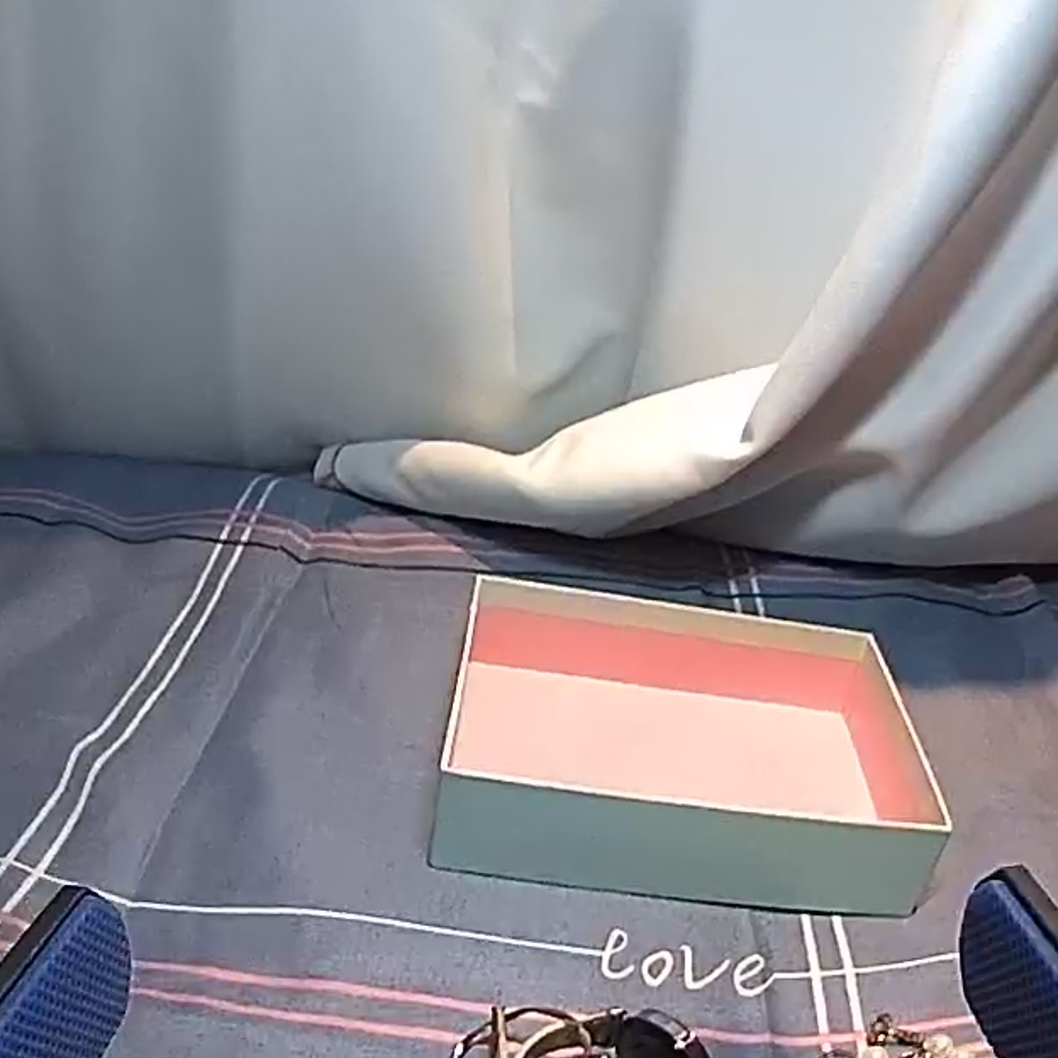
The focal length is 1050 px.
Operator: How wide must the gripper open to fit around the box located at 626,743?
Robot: 22.0 cm.
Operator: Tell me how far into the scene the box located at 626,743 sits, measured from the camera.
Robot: 48.1 cm.
